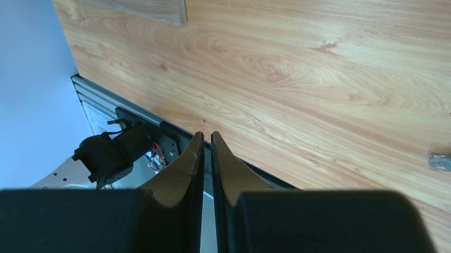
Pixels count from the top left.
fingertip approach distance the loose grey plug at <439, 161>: 3.3 cm
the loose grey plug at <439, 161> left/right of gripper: right
